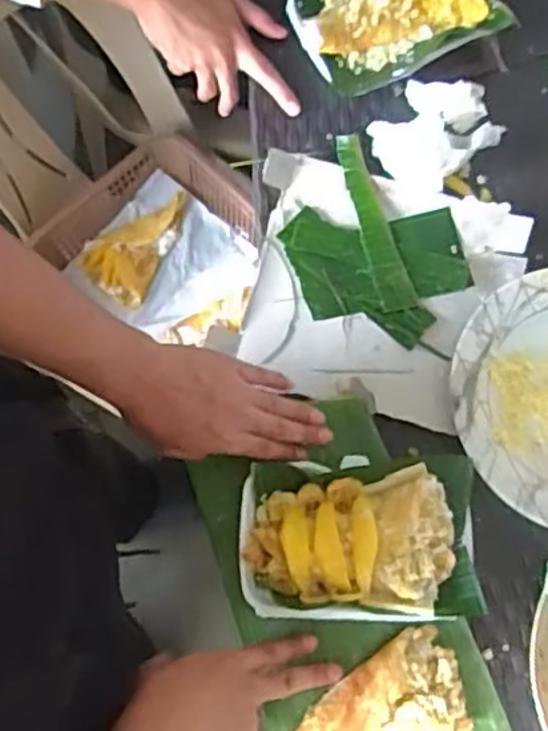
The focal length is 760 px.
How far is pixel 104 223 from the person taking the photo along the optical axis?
1000 millimetres

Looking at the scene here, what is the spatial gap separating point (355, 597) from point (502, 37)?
0.512 m

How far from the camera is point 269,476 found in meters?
0.607

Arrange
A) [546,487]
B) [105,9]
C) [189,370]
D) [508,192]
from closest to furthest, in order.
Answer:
[189,370] → [546,487] → [508,192] → [105,9]

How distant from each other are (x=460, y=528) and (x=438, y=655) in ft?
0.322

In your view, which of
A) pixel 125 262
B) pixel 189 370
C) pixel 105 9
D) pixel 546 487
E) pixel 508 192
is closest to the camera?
pixel 189 370

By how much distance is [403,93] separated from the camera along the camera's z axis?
2.240 ft

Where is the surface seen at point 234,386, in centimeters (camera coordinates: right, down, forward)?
(-2.9, 1.5, 57.7)

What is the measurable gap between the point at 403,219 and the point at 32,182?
48.6 centimetres

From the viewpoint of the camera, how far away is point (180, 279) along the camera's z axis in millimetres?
985

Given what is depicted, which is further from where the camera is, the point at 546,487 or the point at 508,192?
the point at 508,192

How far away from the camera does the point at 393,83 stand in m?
0.679

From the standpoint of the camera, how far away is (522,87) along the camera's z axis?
27.01 inches

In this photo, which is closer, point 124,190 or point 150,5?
point 150,5

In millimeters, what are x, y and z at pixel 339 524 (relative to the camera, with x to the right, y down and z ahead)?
(51, 122, 585)

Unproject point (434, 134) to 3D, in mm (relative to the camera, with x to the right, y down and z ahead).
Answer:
(144, -208, 673)

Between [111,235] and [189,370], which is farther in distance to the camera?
[111,235]

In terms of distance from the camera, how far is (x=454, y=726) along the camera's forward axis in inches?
22.40

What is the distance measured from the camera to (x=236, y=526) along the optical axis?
60.7cm

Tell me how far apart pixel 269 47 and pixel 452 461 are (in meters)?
0.414

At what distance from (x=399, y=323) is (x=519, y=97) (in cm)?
24.2

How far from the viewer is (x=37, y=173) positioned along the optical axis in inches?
36.23

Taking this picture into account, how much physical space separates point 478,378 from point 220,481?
0.230 m
